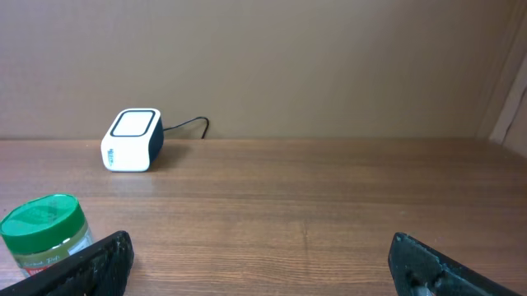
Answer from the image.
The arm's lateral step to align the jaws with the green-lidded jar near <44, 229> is 21 cm left.
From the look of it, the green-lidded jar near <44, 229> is 25 cm from the camera.
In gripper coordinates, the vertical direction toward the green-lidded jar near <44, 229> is down.
